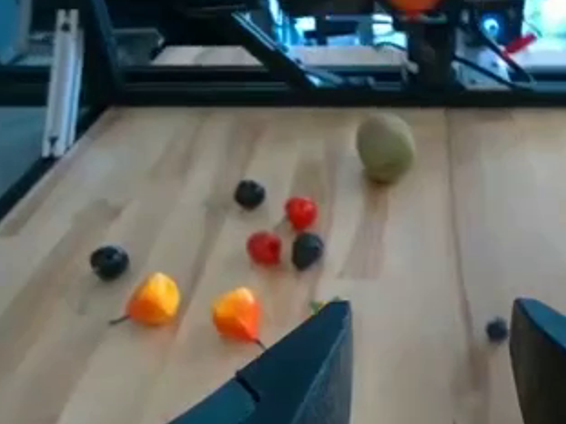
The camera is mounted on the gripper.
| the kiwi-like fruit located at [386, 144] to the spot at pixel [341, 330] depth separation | 410 mm |
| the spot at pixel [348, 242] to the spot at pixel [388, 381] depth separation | 112 mm |
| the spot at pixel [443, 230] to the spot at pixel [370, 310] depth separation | 61 mm |
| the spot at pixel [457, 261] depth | 419 mm |
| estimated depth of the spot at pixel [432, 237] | 447 mm |
